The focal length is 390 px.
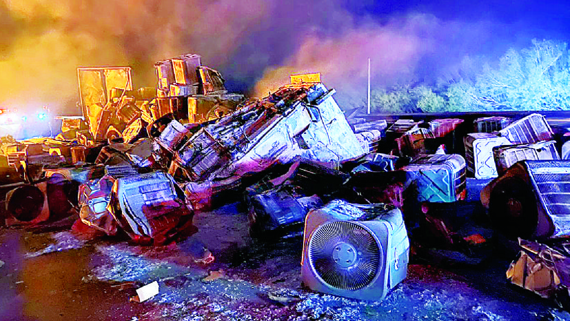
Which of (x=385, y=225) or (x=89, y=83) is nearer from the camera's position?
(x=385, y=225)

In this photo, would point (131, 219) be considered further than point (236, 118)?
No

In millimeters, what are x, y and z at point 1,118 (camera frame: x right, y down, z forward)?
(-12267, -1813, 16342)

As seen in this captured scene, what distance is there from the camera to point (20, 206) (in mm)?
5380

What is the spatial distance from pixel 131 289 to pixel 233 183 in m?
2.68

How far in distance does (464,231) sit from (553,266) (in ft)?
5.39

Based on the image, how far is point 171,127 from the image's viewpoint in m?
6.81

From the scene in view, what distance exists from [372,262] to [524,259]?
1.18 metres

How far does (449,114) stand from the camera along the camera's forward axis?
10229 mm

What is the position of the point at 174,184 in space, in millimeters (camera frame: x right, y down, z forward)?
(-1385, 300, 4829)

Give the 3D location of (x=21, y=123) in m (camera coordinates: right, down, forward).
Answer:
(-12.64, -1.78, 18.22)

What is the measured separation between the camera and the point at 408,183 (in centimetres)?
461

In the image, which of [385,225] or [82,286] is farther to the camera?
[82,286]

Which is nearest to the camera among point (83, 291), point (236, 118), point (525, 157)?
point (83, 291)

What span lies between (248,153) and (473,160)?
11.3 ft

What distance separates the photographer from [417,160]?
5.46 metres

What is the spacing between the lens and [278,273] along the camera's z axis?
11.8 ft

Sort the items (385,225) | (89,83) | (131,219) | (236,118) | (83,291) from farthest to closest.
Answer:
(89,83) > (236,118) > (131,219) > (83,291) > (385,225)

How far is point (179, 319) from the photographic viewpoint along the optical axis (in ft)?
9.47

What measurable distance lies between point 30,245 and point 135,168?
1.94 m

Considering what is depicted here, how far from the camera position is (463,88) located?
2487 cm

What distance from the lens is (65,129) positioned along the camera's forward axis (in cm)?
1488

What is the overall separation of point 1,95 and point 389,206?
28733mm
